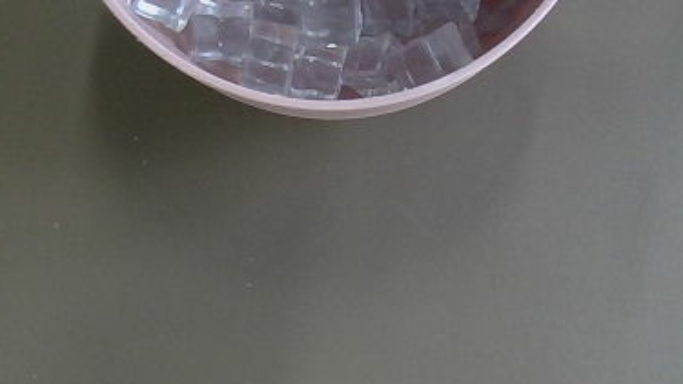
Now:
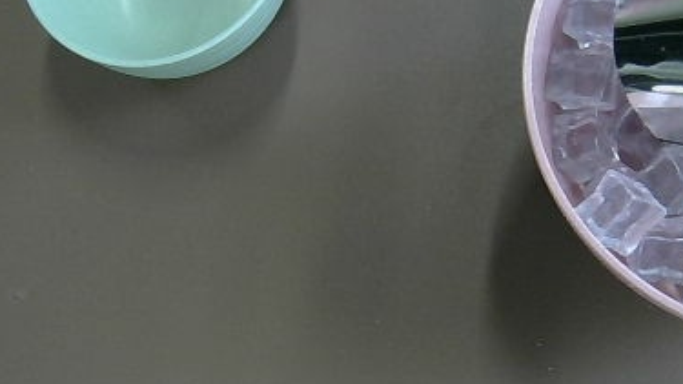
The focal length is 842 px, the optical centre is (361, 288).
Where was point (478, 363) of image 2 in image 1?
[76, 155]
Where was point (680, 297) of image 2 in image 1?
[235, 78]
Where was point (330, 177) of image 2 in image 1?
out of view
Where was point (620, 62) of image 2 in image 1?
out of view
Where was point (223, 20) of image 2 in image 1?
out of view
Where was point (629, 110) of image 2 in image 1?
out of view
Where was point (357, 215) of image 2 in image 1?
out of view
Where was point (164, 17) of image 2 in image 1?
out of view
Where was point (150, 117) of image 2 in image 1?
out of view
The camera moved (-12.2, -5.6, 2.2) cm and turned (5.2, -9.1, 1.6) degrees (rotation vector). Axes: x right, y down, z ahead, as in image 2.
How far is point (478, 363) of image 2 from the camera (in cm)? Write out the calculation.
Same point in image 1: (76, 155)
Lens distortion: small
Without the rotation = (76, 155) rotated by (-5.2, 9.1, -1.6) degrees = (218, 242)
Shift in x = 218 - 478 = -260 px
Pixels from centre = 218 - 361 = -143 px
Depth = (focal length · move right - pixels from centre · move ahead) / shift = (842 · (-12.2) - (-143) · 2.2) / (-260) = (-10272.4 - (-314.6)) / (-260) = -9957.8 / (-260) = 38.3 cm
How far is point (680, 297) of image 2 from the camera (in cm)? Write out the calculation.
Same point in image 1: (235, 78)
Lens distortion: small
Without the rotation = (235, 78) rotated by (-5.2, 9.1, -1.6) degrees = (366, 161)
Shift in x = 366 - 680 = -314 px
Pixels from centre = 366 - 361 = 5 px
Depth = (focal length · move right - pixels from centre · move ahead) / shift = (842 · (-12.2) - 5 · 2.2) / (-314) = (-10272.4 - 11) / (-314) = -10283.4 / (-314) = 32.7 cm
